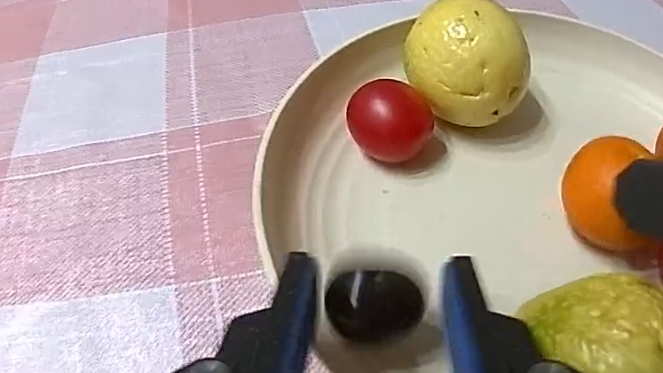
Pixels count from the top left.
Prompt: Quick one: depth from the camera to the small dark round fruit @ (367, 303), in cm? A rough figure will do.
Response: 11 centimeters.

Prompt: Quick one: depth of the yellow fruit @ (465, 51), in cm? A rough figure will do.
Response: 19 centimeters.

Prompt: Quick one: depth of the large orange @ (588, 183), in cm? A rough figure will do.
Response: 16 centimeters.

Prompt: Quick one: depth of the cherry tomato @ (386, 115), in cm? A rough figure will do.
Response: 19 centimeters.

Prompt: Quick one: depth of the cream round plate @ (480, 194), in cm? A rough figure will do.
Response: 19 centimeters.

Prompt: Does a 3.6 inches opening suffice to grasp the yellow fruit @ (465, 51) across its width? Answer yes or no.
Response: Yes.

